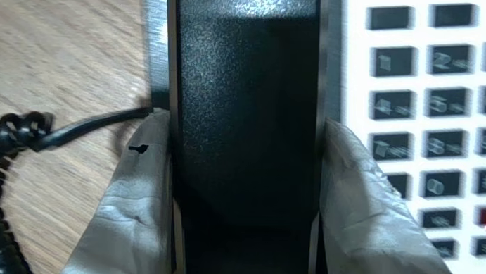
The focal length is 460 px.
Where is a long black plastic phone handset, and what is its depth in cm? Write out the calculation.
Pixel: (245, 67)
Opposite edges: (172, 136), (315, 137)
Size in the image = sqrt((315 - 172)^2 + (137 - 136)^2) = 143 px
Actual size: about 3.8 cm
Depth = focal length * actual size / size in the image = 460 * 3.8 / 143 = 12.2 cm
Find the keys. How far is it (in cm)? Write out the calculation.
Pixel: (453, 103)
Opposite edges: (427, 102), (465, 102)
Size in the image = 465 - 427 = 38 px
Actual size: about 1.4 cm
Depth = focal length * actual size / size in the image = 460 * 1.4 / 38 = 16.9 cm
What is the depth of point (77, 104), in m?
0.208
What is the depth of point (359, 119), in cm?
17.0
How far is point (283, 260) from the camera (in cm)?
12.7
